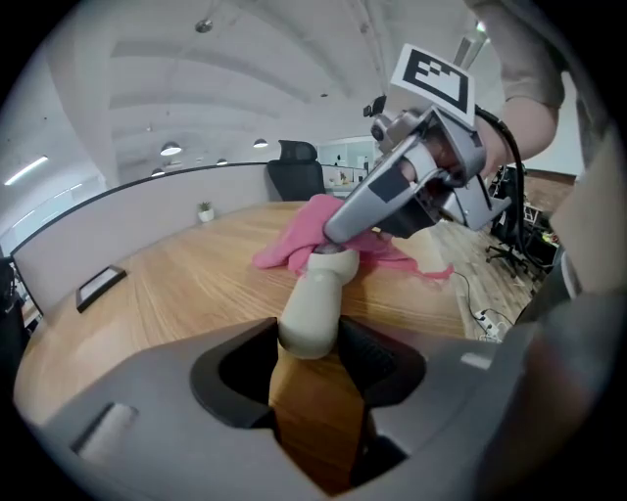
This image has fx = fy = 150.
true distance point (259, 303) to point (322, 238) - 0.096 metres
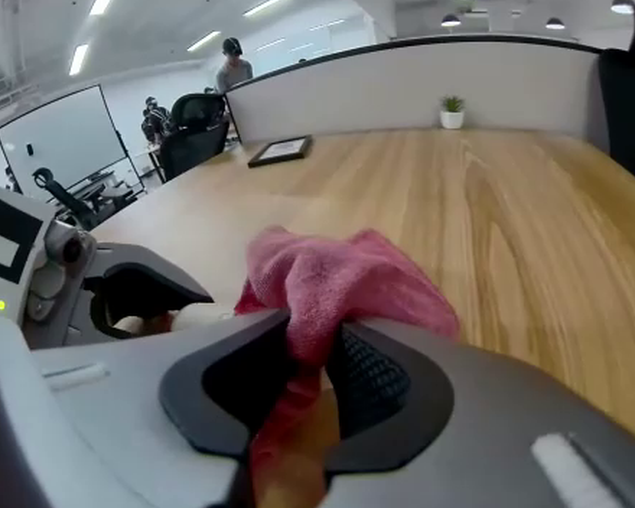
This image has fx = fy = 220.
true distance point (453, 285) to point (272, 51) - 6.432 metres
